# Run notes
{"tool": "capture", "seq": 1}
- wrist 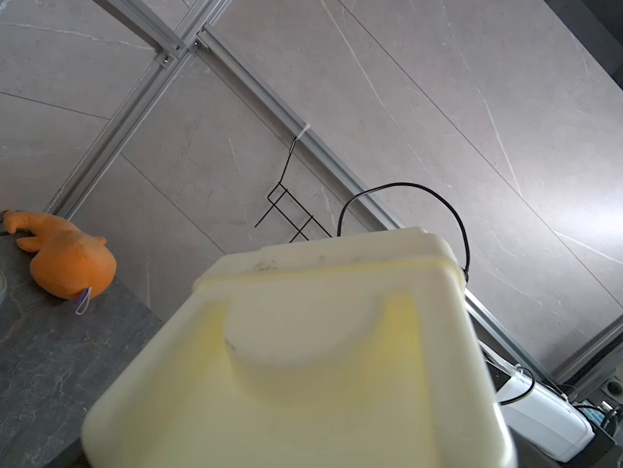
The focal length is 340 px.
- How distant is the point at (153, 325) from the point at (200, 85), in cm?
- 46.6 cm
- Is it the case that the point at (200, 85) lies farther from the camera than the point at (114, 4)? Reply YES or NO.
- YES
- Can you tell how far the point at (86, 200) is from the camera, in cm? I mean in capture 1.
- 72.0 cm
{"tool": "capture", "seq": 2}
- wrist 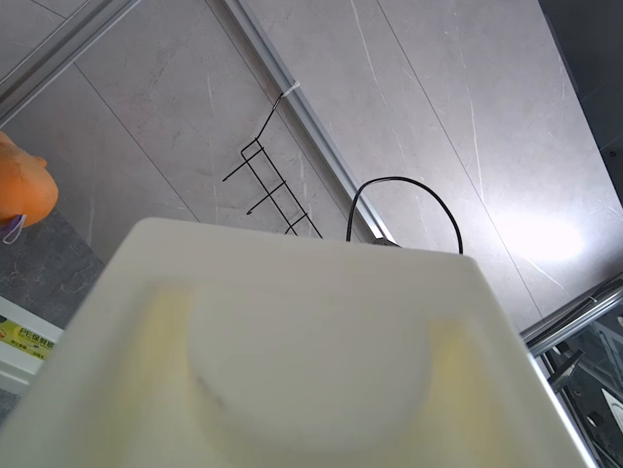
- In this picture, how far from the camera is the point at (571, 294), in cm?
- 76.6 cm
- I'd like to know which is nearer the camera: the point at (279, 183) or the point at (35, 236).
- the point at (35, 236)
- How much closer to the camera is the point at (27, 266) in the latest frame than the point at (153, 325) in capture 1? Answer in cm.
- 19.2 cm
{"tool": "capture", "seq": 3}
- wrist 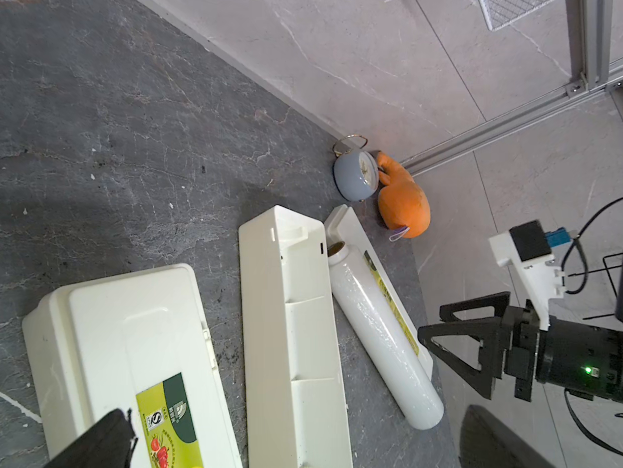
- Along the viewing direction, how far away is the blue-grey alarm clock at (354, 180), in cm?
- 59.9 cm
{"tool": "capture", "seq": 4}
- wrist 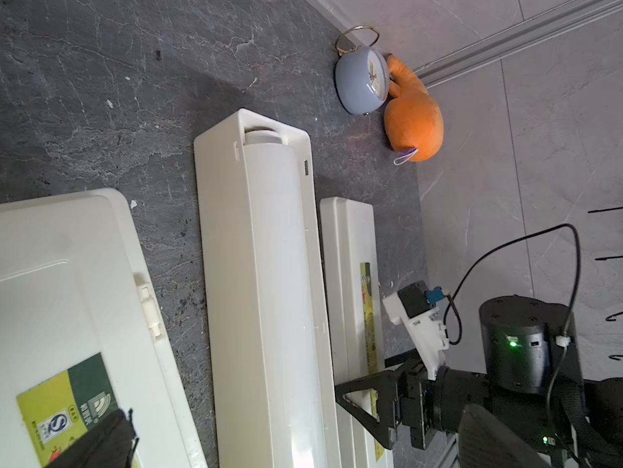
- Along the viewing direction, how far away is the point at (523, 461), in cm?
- 7.3 cm
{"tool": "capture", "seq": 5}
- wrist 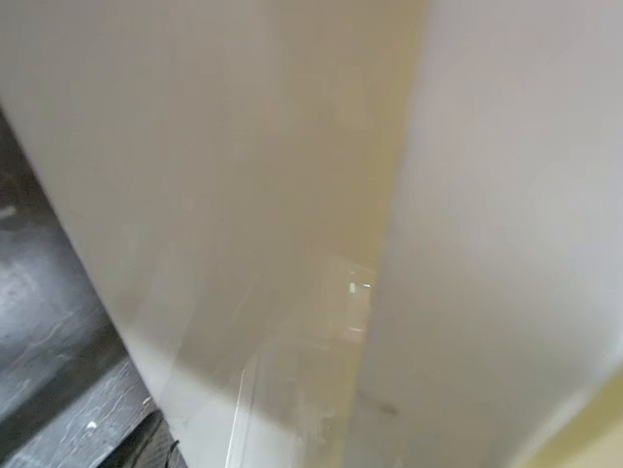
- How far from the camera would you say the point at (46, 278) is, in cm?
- 7.2 cm
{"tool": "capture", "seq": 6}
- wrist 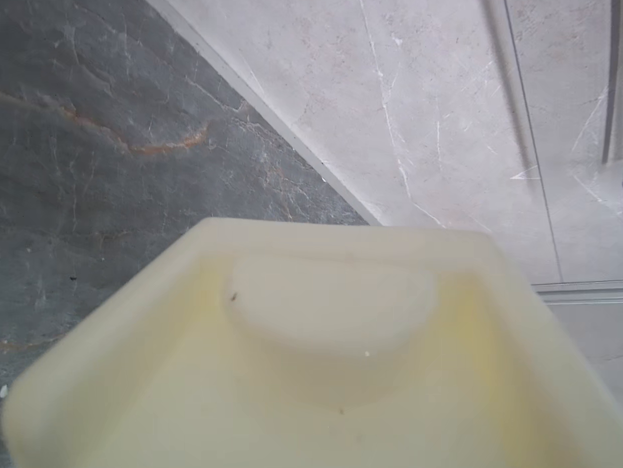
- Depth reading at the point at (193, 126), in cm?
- 28.0 cm
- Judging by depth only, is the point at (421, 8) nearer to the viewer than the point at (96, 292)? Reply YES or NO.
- NO
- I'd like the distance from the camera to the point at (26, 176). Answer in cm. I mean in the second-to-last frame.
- 6.3 cm
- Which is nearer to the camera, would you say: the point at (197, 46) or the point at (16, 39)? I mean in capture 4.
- the point at (16, 39)
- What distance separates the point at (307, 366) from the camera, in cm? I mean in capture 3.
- 36.6 cm
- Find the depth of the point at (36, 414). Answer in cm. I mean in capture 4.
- 11.6 cm
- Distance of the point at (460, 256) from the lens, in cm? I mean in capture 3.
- 81.9 cm
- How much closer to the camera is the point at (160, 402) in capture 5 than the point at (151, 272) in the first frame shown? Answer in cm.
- 64.8 cm
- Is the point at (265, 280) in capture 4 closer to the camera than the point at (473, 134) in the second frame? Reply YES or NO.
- YES
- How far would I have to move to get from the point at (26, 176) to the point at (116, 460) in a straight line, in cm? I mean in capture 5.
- 5.9 cm
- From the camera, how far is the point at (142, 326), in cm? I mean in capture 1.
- 63.9 cm
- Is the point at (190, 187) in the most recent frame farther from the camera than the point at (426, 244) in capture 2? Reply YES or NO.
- NO
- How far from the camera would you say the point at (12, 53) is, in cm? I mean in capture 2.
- 53.4 cm
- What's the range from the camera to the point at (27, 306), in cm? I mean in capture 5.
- 7.0 cm
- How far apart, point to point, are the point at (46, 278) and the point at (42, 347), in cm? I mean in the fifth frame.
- 1.7 cm
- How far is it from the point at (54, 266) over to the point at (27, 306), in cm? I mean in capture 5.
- 0.9 cm
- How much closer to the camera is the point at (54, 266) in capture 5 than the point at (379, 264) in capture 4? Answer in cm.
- 48.2 cm
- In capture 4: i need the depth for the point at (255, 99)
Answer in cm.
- 36.2 cm
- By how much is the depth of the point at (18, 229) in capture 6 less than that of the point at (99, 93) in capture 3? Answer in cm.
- 13.1 cm
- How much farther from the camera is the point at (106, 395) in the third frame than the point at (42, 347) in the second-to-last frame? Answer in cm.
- 9.1 cm
